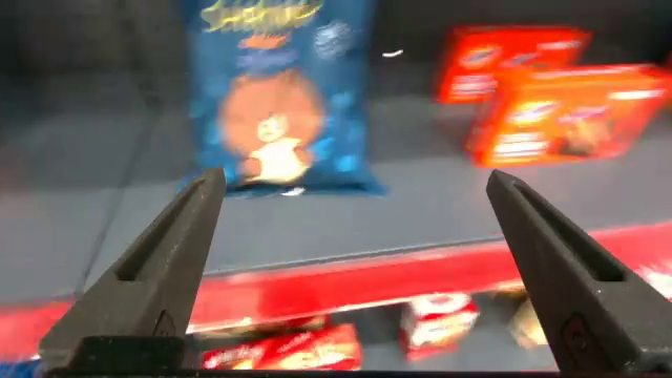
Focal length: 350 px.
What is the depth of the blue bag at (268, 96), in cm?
29.9
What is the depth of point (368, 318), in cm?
63.4
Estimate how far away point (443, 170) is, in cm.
36.2
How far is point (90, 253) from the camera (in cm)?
27.3
